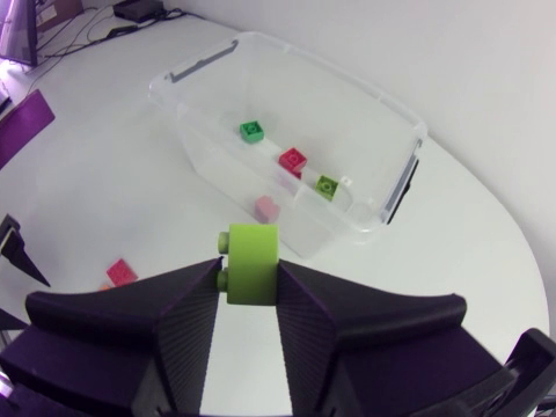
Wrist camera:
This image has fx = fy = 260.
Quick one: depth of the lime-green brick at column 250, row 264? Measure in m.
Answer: That's 0.10 metres.
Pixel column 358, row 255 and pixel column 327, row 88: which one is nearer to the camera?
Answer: Pixel column 327, row 88 is nearer.
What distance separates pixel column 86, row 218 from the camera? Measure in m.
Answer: The camera is 0.34 metres from pixel column 86, row 218.
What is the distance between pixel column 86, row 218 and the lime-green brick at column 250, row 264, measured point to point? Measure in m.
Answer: Straight line: 0.38 metres.
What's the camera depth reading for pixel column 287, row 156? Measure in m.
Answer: Looks like 0.42 metres.
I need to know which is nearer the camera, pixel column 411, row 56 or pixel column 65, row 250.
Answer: Should be pixel column 65, row 250.
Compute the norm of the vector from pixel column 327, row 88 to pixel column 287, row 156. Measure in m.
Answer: Just about 0.13 metres.
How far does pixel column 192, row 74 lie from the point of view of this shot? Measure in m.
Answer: I'd estimate 0.29 metres.
